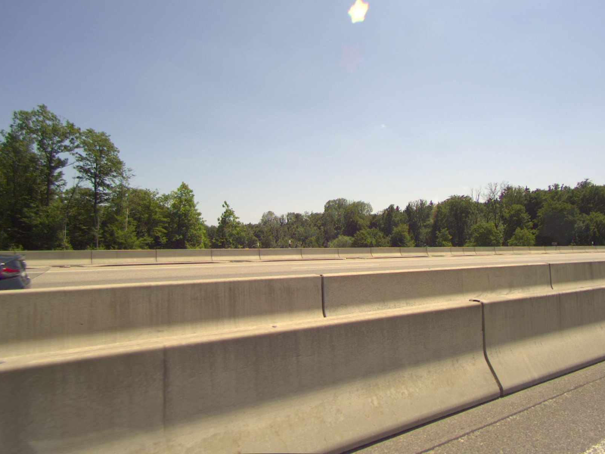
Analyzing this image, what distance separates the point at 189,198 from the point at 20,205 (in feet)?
74.7

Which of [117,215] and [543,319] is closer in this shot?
[543,319]

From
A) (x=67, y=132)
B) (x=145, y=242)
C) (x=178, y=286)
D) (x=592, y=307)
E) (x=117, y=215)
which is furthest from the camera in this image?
(x=145, y=242)

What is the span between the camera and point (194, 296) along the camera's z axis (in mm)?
4082

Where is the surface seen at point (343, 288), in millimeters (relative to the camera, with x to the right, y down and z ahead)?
(566, 823, 5253)

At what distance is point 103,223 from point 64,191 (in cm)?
1107

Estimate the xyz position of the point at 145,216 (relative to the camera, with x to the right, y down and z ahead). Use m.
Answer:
(-24.15, -1.48, 55.88)

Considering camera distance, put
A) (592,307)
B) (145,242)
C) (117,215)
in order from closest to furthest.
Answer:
1. (592,307)
2. (117,215)
3. (145,242)

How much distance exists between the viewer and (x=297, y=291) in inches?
190

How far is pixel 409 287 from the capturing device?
19.6ft

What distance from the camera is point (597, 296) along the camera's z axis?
17.0 feet

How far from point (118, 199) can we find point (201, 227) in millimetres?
14697

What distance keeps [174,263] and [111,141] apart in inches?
2099

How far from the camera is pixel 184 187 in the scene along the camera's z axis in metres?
58.4

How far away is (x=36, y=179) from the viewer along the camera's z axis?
48360 millimetres

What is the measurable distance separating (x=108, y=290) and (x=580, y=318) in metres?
5.58

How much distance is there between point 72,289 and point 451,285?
5681mm

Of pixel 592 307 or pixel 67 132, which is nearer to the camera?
pixel 592 307

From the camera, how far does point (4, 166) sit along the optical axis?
5041 centimetres

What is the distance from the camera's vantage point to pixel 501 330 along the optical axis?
152 inches

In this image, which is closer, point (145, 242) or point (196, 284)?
point (196, 284)

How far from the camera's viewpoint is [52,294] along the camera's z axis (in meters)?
3.38

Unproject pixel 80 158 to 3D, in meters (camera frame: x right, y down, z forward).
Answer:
(-29.08, -8.63, 47.35)
